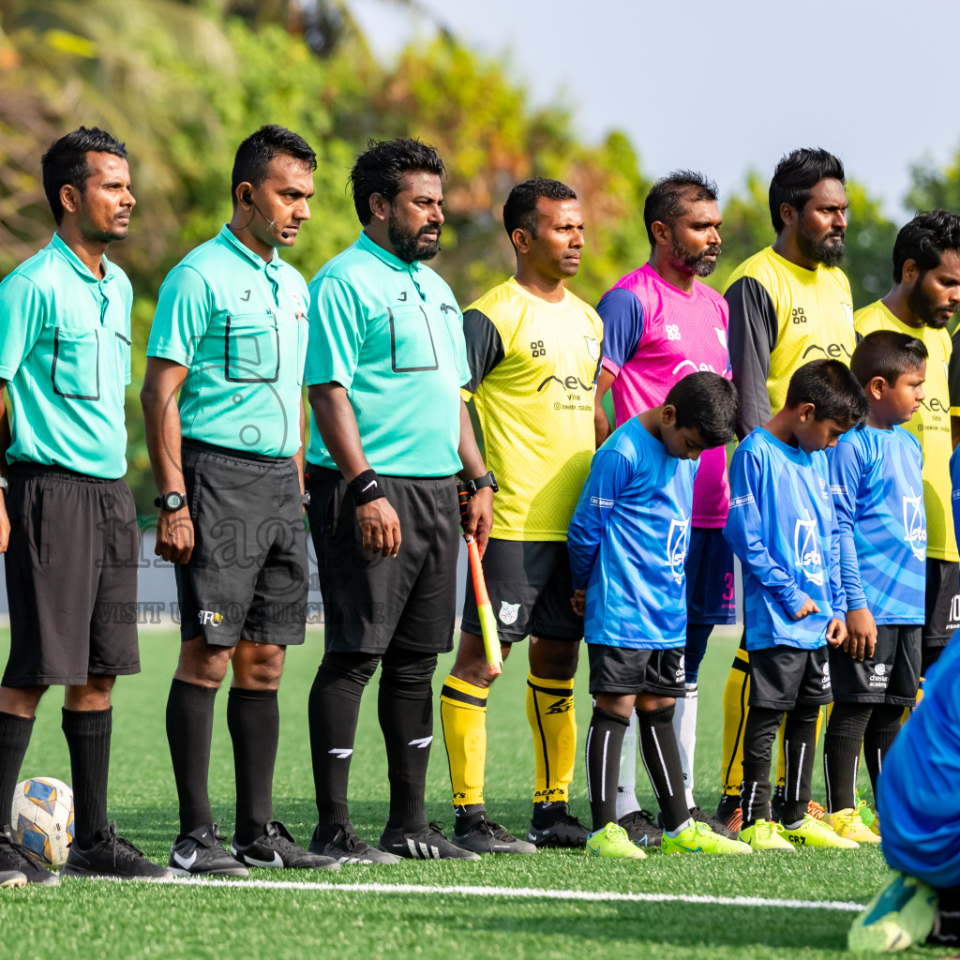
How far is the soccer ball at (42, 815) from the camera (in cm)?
1280.5
